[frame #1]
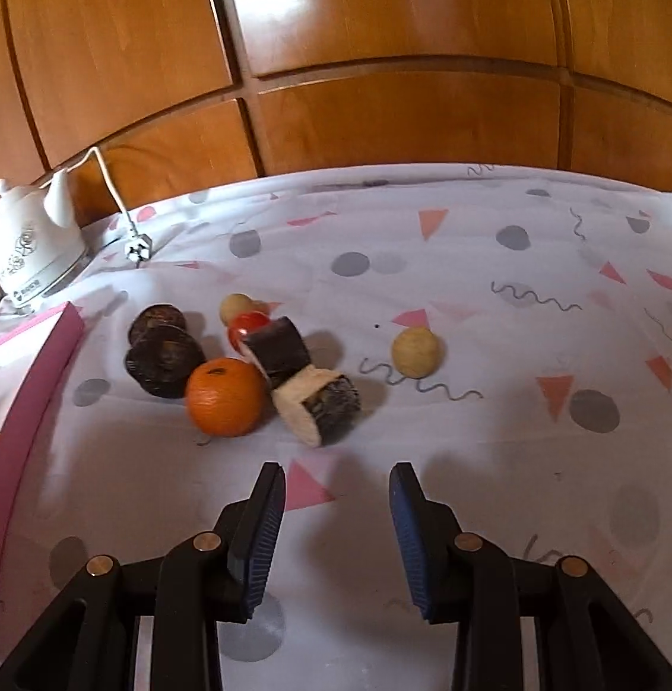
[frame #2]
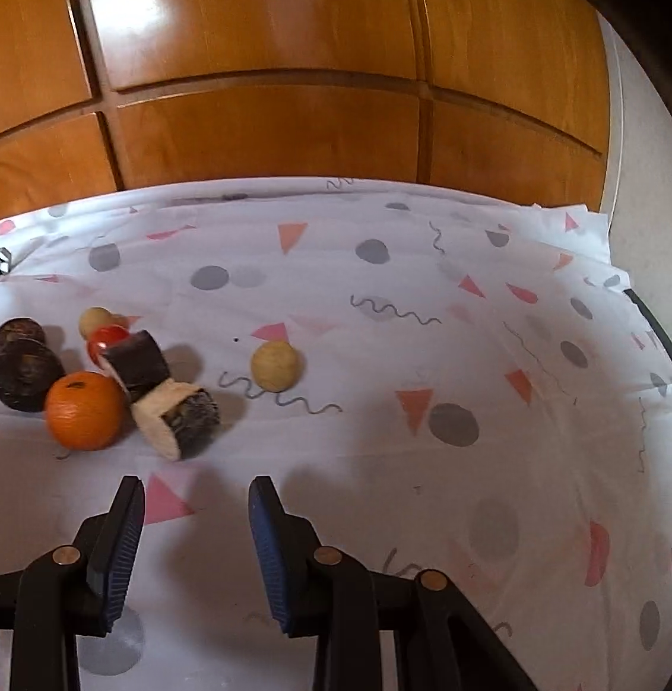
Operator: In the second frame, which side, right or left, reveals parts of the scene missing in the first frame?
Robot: right
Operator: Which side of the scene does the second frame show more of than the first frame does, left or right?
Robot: right
